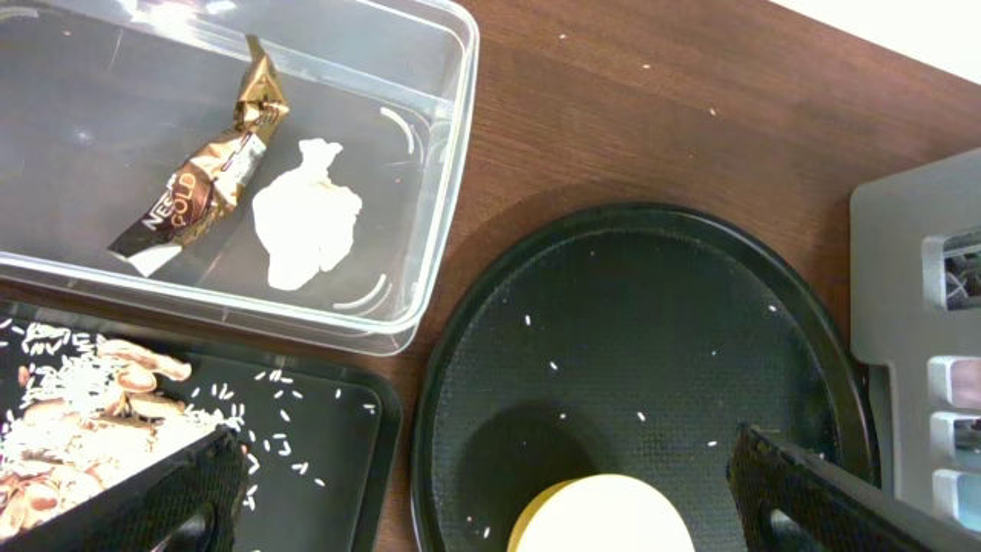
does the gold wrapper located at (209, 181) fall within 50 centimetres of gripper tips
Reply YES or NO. YES
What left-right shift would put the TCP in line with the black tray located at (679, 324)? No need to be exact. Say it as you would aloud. right fifteen centimetres
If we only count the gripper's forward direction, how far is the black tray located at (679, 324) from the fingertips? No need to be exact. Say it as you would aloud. twenty-six centimetres
